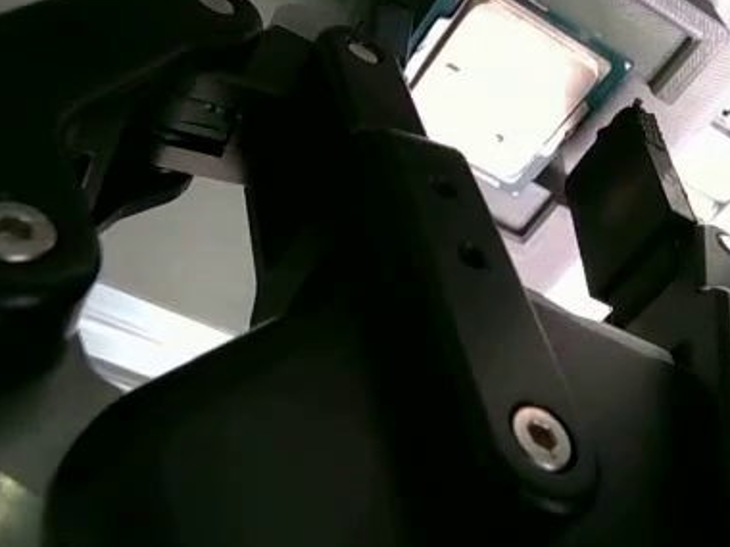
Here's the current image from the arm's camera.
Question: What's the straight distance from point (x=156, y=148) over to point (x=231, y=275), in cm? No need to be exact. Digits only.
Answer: 9

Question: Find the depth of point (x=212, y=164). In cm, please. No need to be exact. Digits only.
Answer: 11

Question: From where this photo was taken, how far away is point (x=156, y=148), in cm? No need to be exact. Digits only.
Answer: 10

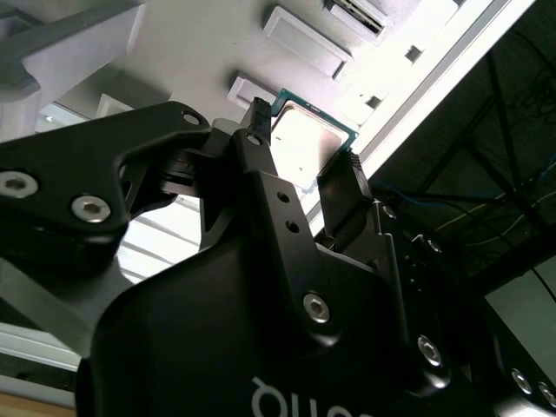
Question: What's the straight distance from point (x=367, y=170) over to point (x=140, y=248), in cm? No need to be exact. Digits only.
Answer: 23

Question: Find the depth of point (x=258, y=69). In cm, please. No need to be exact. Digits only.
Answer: 23

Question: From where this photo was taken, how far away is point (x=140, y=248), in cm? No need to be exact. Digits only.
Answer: 34

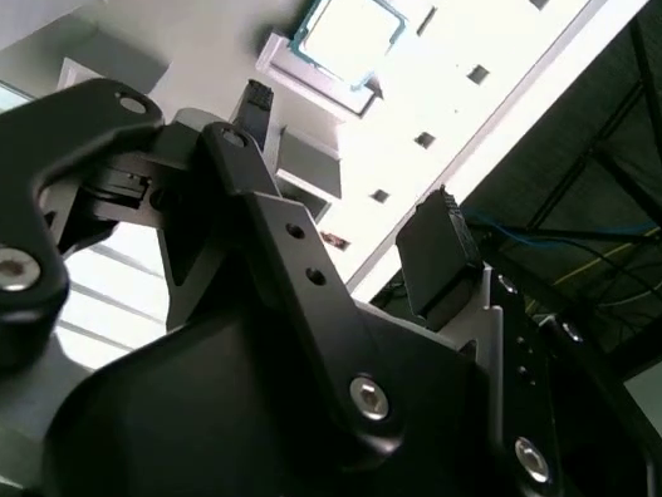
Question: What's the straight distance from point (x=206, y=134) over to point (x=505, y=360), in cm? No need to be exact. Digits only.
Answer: 8

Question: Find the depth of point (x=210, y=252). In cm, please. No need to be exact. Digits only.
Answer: 10

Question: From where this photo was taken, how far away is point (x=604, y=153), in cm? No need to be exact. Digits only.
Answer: 115

